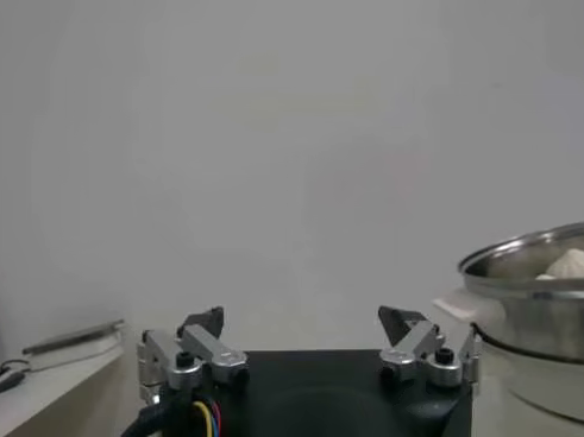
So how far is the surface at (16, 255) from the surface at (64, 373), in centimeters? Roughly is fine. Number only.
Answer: 26
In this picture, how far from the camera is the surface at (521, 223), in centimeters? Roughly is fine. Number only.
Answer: 66
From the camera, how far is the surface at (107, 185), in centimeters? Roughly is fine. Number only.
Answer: 69
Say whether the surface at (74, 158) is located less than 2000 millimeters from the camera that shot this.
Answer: yep
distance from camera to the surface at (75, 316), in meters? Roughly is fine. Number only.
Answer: 0.68
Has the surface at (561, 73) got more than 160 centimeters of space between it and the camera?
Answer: nope
